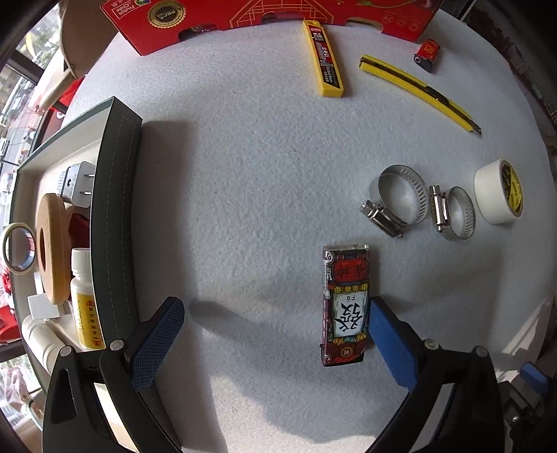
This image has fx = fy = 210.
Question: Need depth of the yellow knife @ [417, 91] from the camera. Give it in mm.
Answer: 118 mm.

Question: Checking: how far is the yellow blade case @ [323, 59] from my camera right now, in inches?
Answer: 4.7 in.

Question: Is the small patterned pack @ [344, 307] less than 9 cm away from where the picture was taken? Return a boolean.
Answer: False

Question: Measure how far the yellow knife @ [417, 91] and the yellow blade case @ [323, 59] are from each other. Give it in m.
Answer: 0.085 m.

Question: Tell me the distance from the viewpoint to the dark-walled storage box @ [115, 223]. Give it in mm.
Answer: 115 mm.

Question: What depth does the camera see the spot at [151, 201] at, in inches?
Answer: 5.3 in.

